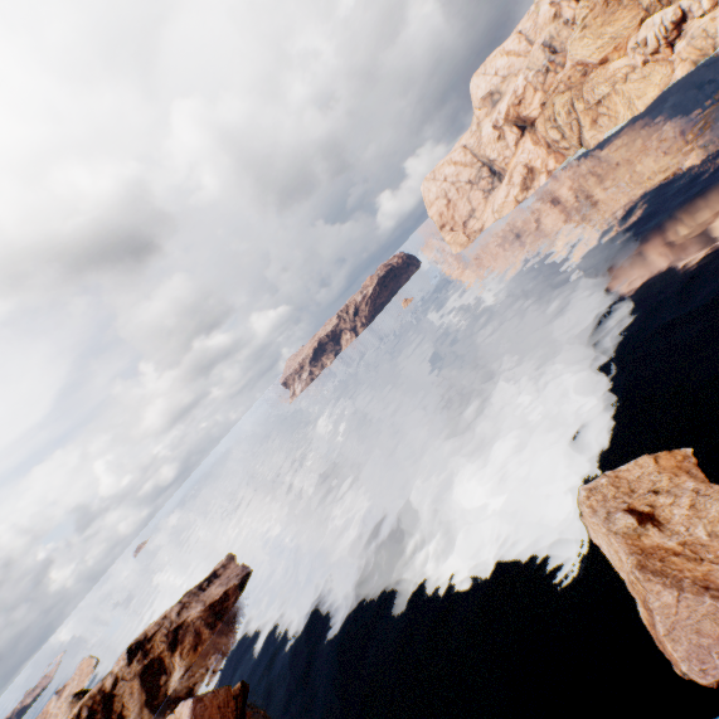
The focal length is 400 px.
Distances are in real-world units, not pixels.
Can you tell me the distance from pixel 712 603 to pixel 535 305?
50518 millimetres

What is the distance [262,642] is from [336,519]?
19.0 metres

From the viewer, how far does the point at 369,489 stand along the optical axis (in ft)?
208

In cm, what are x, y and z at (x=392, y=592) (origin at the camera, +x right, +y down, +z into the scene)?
(351, 2428, 4114)

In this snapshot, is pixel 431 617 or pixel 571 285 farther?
pixel 571 285

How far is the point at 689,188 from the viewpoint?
53.0m

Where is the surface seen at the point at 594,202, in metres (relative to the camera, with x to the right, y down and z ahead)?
(45.58, -30.16, 76.98)

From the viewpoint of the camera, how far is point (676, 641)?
64.4 ft

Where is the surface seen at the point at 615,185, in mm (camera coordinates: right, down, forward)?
(48148, -32426, 74888)

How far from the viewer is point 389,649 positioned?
117 ft

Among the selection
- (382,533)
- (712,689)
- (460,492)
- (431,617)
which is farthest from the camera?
(382,533)

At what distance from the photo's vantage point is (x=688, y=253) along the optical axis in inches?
1700

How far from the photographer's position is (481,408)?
53983 mm

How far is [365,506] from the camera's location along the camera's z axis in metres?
59.9

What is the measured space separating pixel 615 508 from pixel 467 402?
31.9 m

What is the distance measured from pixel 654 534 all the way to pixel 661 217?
4751 cm

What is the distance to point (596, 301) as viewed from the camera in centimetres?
5086

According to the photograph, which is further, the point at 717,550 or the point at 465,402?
the point at 465,402

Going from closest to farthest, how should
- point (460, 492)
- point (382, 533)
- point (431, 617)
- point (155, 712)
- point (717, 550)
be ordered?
point (717, 550)
point (431, 617)
point (460, 492)
point (382, 533)
point (155, 712)

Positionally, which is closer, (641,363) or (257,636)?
(641,363)

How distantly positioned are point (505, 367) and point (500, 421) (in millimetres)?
11633

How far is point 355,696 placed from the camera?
114ft

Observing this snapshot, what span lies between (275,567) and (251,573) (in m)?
10.0
